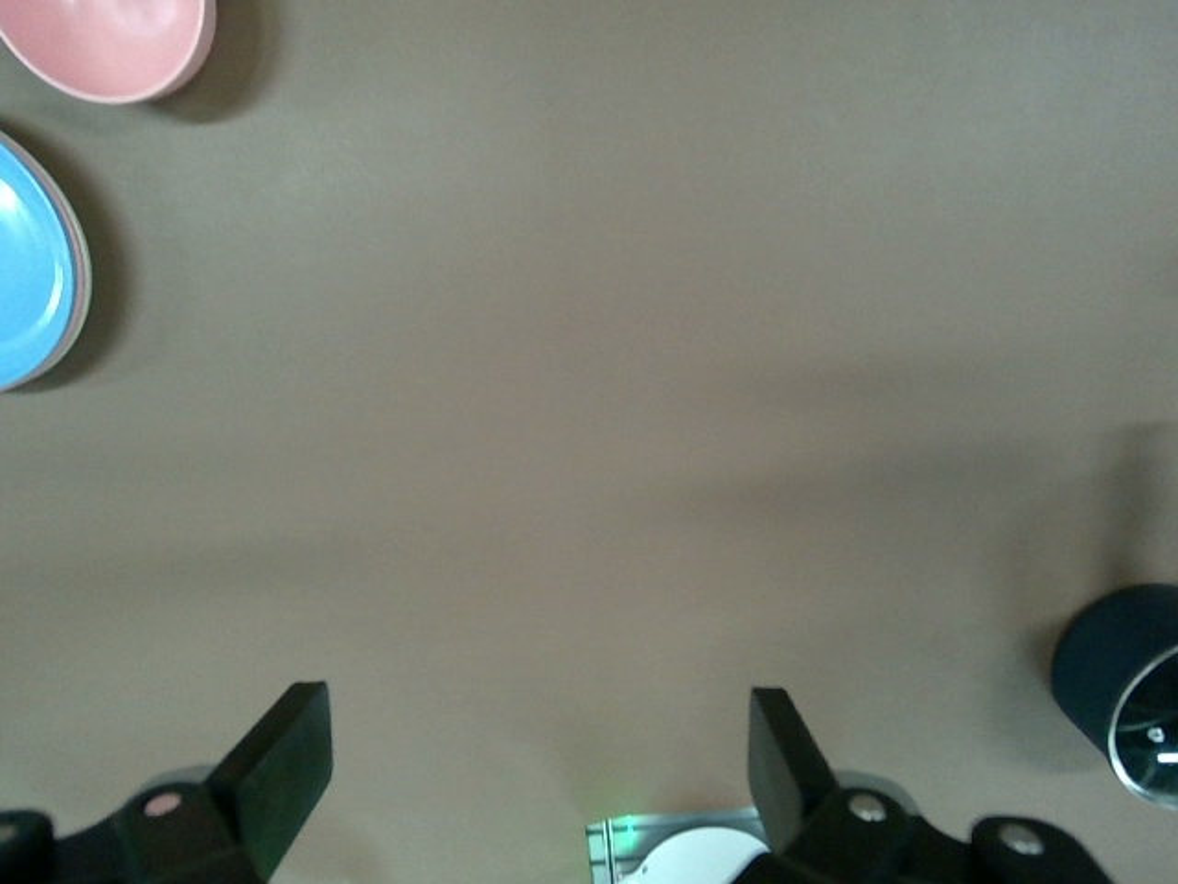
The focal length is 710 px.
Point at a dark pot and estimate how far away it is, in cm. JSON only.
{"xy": [1123, 691], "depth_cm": 54.1}
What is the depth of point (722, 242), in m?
0.526
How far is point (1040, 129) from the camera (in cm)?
50.9
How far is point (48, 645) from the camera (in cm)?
61.6
